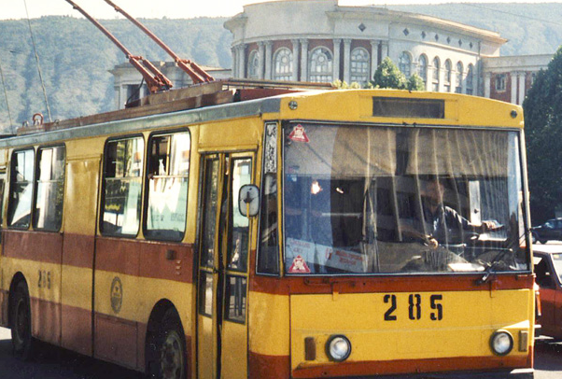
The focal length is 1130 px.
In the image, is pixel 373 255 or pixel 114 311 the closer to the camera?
pixel 373 255

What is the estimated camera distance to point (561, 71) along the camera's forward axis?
74787 mm

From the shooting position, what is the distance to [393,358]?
26.5 ft

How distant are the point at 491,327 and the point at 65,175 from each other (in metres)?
6.12

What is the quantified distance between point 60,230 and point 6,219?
2.48 metres

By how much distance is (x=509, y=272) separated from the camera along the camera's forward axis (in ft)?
27.7

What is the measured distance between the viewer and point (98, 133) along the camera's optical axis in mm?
11902

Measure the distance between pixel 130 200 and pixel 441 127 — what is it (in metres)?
3.65

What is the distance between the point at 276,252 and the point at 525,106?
236ft

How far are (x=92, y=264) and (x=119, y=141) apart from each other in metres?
1.37

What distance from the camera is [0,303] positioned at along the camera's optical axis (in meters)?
15.2

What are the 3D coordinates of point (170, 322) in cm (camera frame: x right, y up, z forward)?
(-96, -116, 990)

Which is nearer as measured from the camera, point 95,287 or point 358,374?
point 358,374

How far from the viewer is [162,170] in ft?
33.7

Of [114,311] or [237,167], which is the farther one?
[114,311]

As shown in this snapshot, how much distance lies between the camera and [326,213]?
7960 mm

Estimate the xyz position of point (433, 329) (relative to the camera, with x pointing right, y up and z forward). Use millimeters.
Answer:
(1111, -1023, 8208)

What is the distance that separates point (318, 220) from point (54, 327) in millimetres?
5874

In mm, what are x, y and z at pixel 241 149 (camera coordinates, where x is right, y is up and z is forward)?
(-301, 302, 8624)

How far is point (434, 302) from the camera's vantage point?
818 centimetres

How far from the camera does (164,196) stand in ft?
33.2
